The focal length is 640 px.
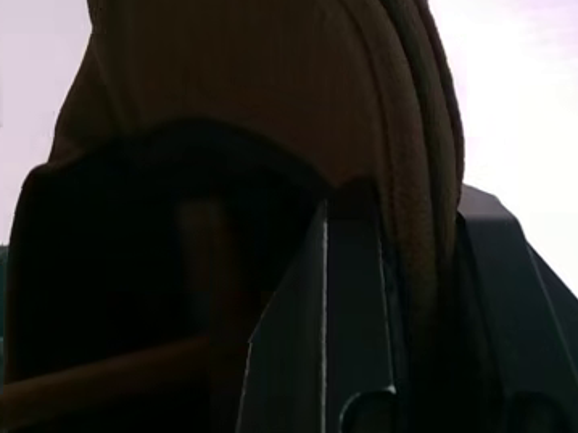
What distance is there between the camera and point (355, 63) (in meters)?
0.076

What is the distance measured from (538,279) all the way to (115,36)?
0.371ft

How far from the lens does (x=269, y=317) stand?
6.7cm

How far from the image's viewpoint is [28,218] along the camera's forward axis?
0.176 metres

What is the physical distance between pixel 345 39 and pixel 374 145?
14mm

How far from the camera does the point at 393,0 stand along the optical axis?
2.93 inches

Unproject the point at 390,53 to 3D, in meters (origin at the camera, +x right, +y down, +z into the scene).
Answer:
(0.012, -0.019, 0.072)

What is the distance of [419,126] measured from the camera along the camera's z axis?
7.2 centimetres

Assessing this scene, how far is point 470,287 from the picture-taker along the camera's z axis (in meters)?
0.066

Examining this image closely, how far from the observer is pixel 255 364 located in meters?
0.065

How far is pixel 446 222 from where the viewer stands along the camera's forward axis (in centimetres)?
7.2

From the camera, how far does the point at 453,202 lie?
0.236 feet

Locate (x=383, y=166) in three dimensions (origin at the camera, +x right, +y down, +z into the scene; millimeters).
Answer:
(11, -6, 73)

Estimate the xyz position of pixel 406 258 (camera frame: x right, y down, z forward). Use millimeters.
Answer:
(13, 5, 72)
